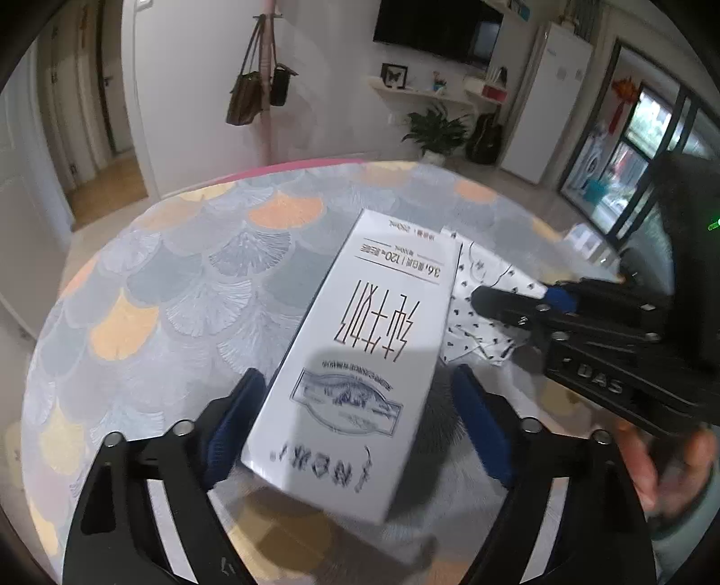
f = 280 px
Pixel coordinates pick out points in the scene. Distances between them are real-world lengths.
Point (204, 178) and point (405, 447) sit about 171.3 cm from each other.
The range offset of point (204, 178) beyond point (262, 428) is 123.9 cm.
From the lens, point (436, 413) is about 12.9 cm away.
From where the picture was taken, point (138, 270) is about 14.7 cm away.
